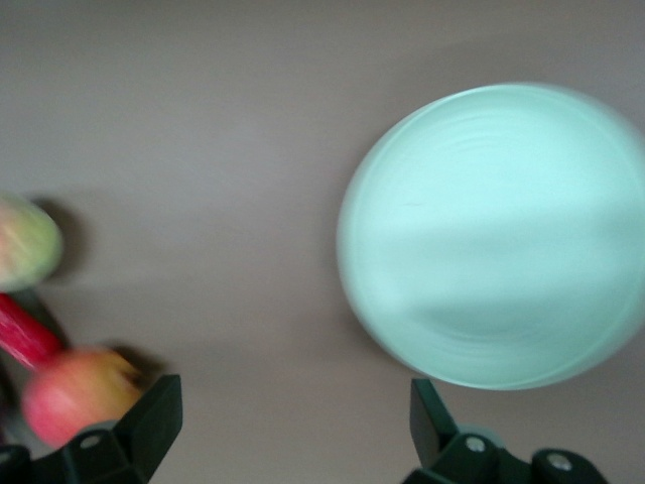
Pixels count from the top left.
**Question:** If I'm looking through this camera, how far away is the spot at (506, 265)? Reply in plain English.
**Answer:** It's about 31.4 centimetres away.

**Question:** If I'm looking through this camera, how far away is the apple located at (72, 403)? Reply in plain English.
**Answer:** It's about 30.5 centimetres away.

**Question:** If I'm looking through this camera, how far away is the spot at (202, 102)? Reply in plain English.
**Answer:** It's about 33.1 centimetres away.

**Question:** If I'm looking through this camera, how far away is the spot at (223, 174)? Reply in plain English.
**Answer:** It's about 33.6 centimetres away.

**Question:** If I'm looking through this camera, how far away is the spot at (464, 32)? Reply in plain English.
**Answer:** It's about 30.1 centimetres away.

